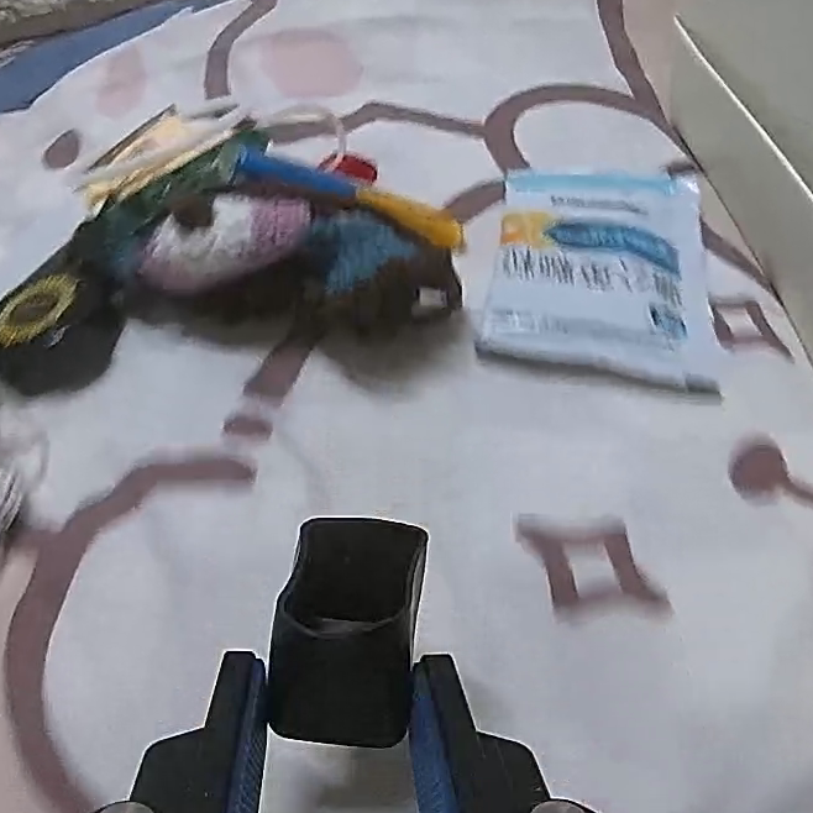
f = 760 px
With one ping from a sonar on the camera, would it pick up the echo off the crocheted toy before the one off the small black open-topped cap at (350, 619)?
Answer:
no
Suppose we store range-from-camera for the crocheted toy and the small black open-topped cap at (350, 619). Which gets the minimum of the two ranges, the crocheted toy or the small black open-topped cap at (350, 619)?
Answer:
the small black open-topped cap
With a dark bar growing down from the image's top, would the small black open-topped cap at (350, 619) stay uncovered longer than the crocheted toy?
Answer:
yes
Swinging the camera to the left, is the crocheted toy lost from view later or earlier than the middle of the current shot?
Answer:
later
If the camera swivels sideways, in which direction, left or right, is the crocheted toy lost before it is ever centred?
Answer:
right
